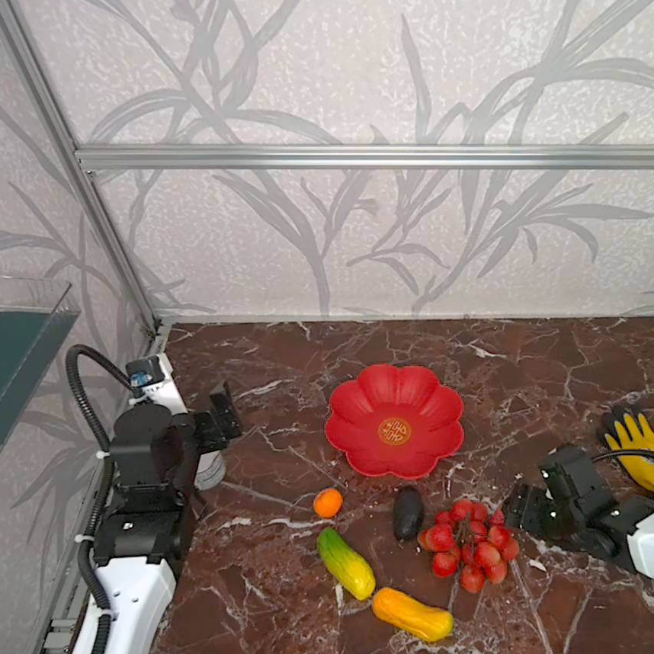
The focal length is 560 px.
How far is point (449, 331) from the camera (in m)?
1.221
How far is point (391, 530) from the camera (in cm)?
91.8
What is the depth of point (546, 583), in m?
0.879
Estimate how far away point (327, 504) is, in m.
0.921
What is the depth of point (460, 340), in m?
1.207
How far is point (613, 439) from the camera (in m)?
1.024
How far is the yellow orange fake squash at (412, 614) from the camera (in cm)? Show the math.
Edge pixels: (372, 598), (453, 630)
Actual span ≈ 12.4 cm
Span in the image = √((453 - 372)² + (630 - 598)²) = 87 px
Distance from the camera = focal length · actual span / span in the image = 560 · 12.4 / 87 = 79.8 cm
